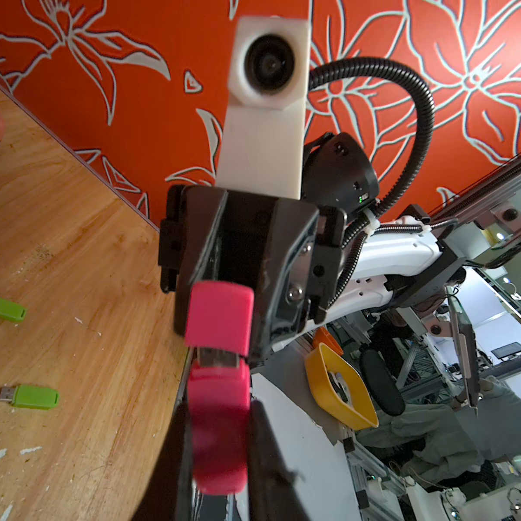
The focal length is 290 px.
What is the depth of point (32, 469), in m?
0.281
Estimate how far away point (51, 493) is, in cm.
28.1
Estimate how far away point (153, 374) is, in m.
0.443
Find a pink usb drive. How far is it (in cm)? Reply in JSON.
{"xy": [215, 391], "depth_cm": 8.0}
